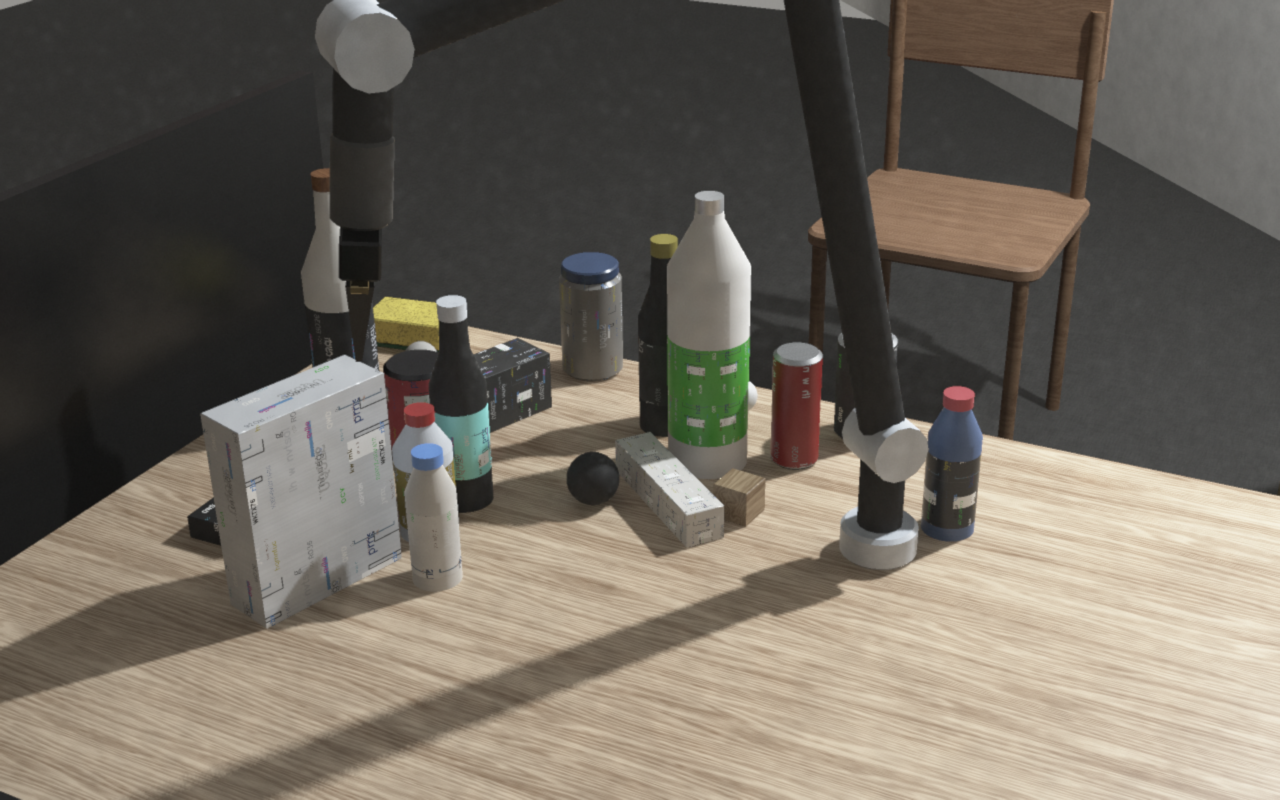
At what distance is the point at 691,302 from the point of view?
165.5 centimetres

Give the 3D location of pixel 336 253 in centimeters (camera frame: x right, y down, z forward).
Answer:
(-33.6, -16.2, 177.1)

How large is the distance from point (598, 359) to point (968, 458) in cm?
53.0

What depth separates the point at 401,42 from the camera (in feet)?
3.809

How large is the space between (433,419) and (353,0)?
524 millimetres

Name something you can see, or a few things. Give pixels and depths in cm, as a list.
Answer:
- bottle (708,344): 167.2 cm
- box (670,489): 165.1 cm

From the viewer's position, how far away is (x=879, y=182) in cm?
318.5

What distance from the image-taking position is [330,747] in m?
1.355

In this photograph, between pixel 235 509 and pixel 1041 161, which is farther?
pixel 1041 161

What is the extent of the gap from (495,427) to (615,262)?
9.91 inches

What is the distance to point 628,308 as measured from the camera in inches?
148.93

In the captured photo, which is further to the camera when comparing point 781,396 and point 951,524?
point 781,396

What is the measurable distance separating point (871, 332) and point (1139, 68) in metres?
3.456

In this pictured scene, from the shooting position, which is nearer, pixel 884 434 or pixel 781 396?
pixel 884 434

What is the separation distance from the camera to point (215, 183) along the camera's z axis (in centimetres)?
194.1

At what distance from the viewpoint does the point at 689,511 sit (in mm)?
1612

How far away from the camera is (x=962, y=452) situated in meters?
1.581

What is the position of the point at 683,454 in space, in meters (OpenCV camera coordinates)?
(0.047, 0.059, 1.744)
